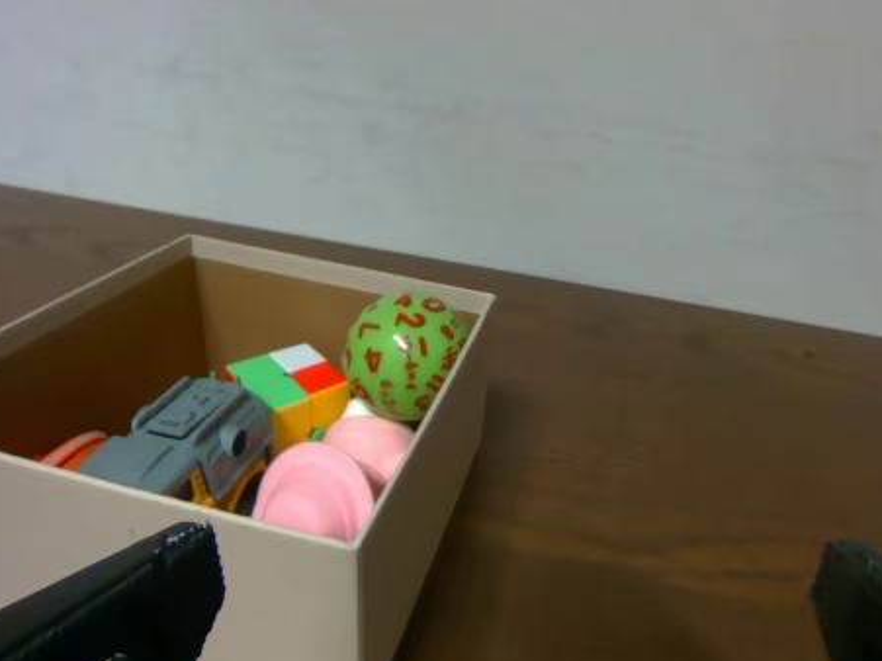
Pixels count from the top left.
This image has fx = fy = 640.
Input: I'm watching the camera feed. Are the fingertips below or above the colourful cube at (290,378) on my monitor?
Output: Below.
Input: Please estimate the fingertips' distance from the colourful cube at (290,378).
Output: Around 26.8 centimeters.
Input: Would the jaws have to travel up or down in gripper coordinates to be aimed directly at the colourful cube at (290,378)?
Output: Down.
